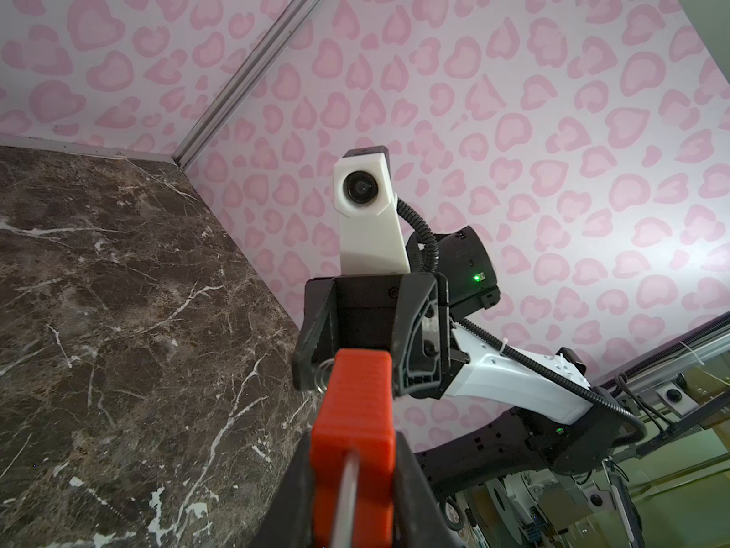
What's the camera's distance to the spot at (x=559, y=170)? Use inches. Depth: 25.7 in.
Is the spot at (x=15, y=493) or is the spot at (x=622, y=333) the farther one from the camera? The farther one is the spot at (x=622, y=333).
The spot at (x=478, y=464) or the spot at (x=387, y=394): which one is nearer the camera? The nearer one is the spot at (x=387, y=394).
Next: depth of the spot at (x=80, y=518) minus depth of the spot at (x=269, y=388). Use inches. Close to -11.3 in.
